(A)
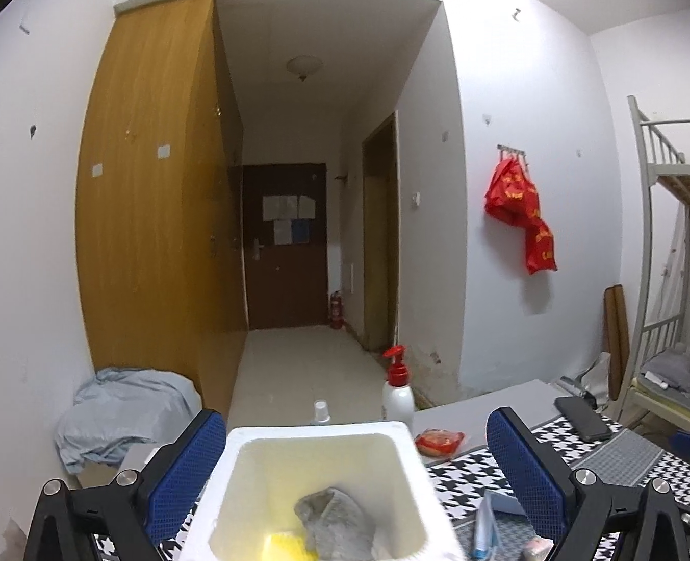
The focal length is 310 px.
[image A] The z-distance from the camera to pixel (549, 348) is 1.6 m.
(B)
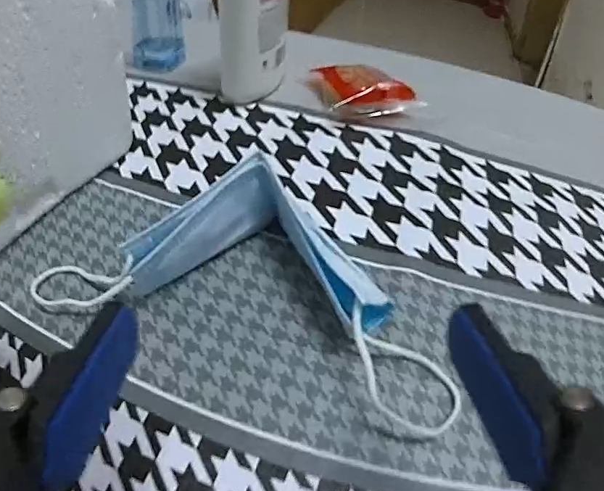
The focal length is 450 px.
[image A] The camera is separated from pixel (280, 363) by 2.8 m.
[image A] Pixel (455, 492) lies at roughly 0.3 m from the camera.
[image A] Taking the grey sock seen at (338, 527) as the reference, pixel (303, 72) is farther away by 2.0 m.
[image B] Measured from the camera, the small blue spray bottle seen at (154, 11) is 0.3 m away.
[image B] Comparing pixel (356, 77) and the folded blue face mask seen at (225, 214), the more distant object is pixel (356, 77).
